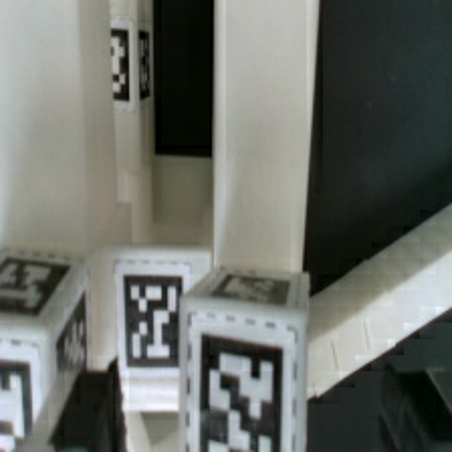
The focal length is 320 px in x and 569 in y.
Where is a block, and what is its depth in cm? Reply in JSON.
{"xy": [243, 333], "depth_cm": 7.8}
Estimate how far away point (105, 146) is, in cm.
12.2
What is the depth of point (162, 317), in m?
0.116
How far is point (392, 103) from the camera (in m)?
0.201
